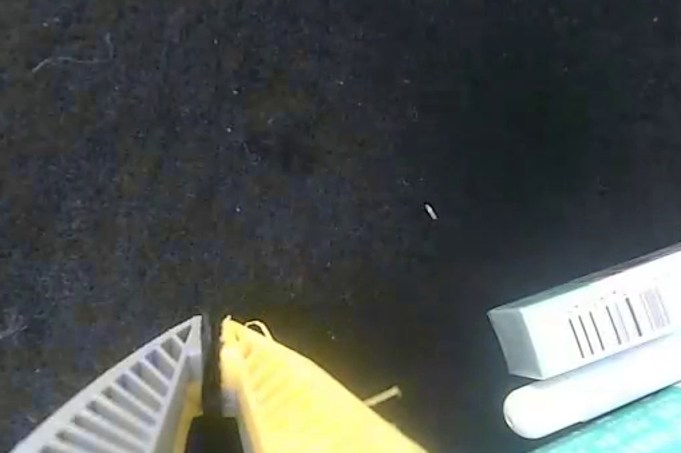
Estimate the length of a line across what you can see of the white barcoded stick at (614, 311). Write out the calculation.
Physical size ≈ 1.9 cm
Endpoints: (601, 272), (627, 348)
Apparent size = √((627 - 601)² + (348 - 272)²) = 80 px
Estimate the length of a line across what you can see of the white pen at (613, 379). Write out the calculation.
Physical size ≈ 1.2 cm
Endpoints: (605, 359), (623, 406)
Apparent size = √((623 - 605)² + (406 - 359)²) = 50 px
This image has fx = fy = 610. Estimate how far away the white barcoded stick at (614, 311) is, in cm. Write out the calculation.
Distance from the camera = focal length × physical size / apparent size = 610 × 1.9 / 80 = 14.5 cm
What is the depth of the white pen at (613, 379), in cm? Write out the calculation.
Distance from the camera = focal length × physical size / apparent size = 610 × 1.2 / 50 = 14.6 cm
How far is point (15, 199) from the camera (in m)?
0.15
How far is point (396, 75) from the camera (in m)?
0.16
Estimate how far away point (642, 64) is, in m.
0.17
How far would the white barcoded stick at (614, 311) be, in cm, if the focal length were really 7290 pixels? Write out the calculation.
Distance from the camera = focal length × physical size / apparent size = 7290 × 1.9 / 80 = 173.1 cm
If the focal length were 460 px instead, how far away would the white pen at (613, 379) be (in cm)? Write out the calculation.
Distance from the camera = focal length × physical size / apparent size = 460 × 1.2 / 50 = 11.0 cm
